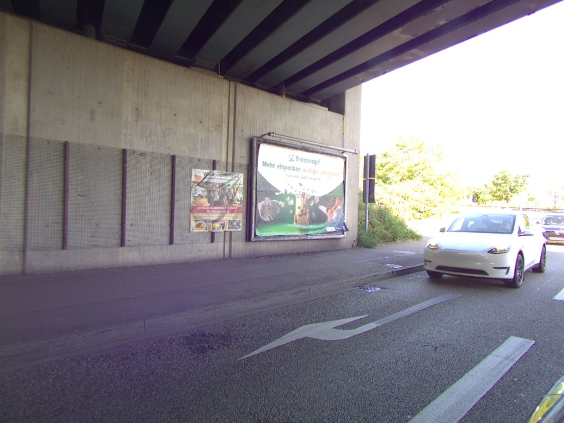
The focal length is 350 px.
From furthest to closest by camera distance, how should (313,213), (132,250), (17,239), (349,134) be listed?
(349,134), (313,213), (132,250), (17,239)

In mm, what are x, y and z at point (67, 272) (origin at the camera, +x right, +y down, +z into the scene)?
(-3992, 1096, 6602)

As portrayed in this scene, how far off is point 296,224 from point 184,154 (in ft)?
12.6

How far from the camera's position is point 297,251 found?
1053 cm

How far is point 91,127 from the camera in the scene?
23.1 feet

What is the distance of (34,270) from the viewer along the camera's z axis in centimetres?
651

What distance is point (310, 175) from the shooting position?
35.4 ft

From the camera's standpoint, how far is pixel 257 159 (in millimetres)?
9446

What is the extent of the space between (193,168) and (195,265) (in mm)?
2227

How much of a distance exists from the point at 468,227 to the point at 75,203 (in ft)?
31.9

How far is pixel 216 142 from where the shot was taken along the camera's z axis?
28.9 ft

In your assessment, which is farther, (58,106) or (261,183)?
(261,183)

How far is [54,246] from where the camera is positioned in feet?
21.9

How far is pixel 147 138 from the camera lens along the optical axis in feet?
25.4

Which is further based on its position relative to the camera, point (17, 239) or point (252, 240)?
point (252, 240)

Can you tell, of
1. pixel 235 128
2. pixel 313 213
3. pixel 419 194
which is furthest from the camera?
pixel 419 194

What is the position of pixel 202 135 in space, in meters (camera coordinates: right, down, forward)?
(-1.95, -1.79, 8.57)

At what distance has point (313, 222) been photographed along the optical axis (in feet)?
35.6

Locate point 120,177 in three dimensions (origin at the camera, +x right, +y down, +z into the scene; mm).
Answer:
(-3398, -699, 7393)

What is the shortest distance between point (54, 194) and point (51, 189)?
0.37 feet

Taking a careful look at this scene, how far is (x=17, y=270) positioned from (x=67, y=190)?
1.60 metres

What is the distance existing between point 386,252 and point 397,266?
7.31 ft

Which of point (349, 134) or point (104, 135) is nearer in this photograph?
point (104, 135)
